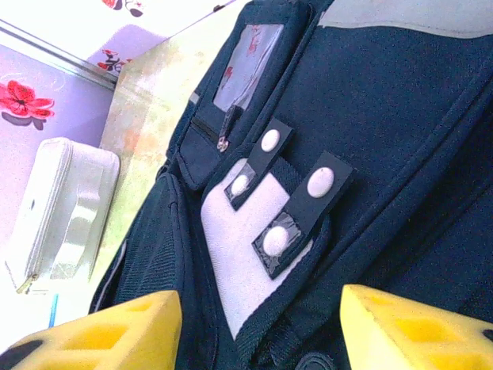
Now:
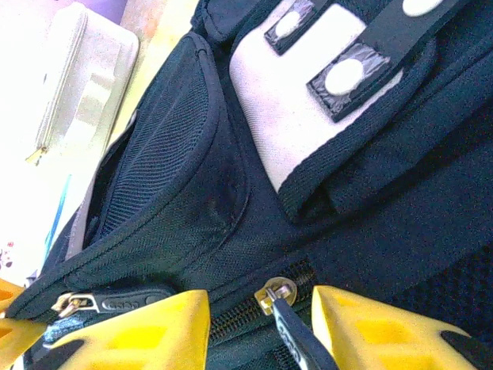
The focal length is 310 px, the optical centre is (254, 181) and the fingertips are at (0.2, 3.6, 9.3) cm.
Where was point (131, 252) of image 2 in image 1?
out of view
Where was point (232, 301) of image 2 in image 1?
out of view
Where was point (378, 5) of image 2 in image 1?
[296, 180]
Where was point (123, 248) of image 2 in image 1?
out of view
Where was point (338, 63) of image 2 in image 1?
[272, 228]
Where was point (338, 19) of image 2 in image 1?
[272, 187]
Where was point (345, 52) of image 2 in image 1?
[276, 218]
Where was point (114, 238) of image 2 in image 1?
out of view
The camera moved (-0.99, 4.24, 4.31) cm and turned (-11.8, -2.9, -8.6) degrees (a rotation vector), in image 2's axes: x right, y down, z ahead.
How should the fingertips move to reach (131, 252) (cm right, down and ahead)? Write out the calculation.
Same point in image 1: out of view, so can't triangulate
Estimated depth ≈ 10.9 cm
Right of the camera = (x - centre x) × depth / focal length = (131 - 254) × 10.9 / 310 = -4.3 cm
Down from the camera = (y - centre y) × depth / focal length = (252 - 181) × 10.9 / 310 = 2.5 cm
From the fingertips = (right, down, depth) - fingertips = (-4.3, 2.5, 10.9) - (0.2, 3.6, 9.3) = (-4.5, -1.1, 1.6) cm
Between the fingers? no
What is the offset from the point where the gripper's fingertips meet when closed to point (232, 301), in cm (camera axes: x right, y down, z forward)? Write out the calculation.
Same point in image 1: out of view, so can't triangulate
Estimated depth ≈ 11.5 cm
Right of the camera = (x - centre x) × depth / focal length = (232 - 254) × 11.5 / 310 = -0.8 cm
Down from the camera = (y - centre y) × depth / focal length = (301 - 181) × 11.5 / 310 = 4.5 cm
From the fingertips = (right, down, depth) - fingertips = (-0.8, 4.5, 11.5) - (0.2, 3.6, 9.3) = (-1.0, 0.9, 2.2) cm
Between the fingers? no
